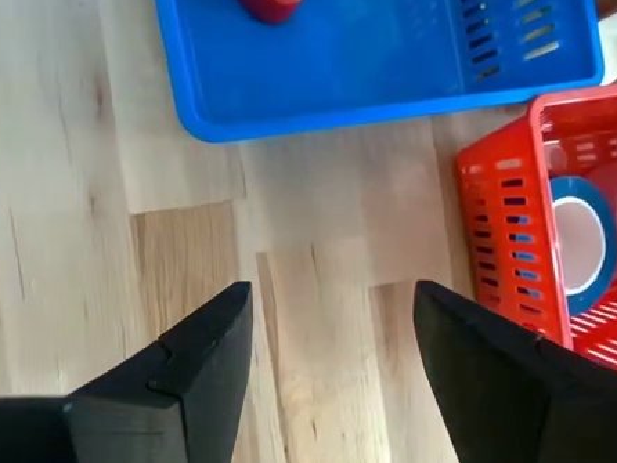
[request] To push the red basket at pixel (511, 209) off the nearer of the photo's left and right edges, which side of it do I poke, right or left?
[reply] Left
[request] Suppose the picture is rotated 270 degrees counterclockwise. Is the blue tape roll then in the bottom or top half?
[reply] Bottom
